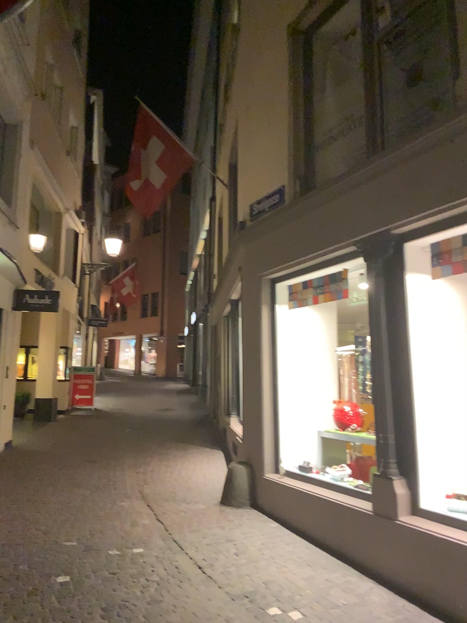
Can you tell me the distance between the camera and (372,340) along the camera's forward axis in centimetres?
442

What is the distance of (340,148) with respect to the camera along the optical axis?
4.93m

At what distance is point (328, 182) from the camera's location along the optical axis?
490 cm

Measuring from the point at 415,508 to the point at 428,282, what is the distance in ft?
5.98

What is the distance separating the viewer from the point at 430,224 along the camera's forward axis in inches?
154

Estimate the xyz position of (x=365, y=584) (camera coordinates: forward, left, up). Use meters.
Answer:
(3.95, -1.01, -2.13)

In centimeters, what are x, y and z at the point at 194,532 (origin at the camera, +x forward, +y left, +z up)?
(483, 35, -213)

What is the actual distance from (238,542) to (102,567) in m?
1.24

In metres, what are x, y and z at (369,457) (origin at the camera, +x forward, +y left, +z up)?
(4.92, -1.30, -1.45)

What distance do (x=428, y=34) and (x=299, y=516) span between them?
4310 mm

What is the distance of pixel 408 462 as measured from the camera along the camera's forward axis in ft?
13.6

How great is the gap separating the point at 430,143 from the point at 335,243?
52.1 inches

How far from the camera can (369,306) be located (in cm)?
450

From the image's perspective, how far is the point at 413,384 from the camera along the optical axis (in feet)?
14.0

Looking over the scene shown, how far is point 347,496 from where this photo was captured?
4.56 m

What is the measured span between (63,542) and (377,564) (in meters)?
2.62

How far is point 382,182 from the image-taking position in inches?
168
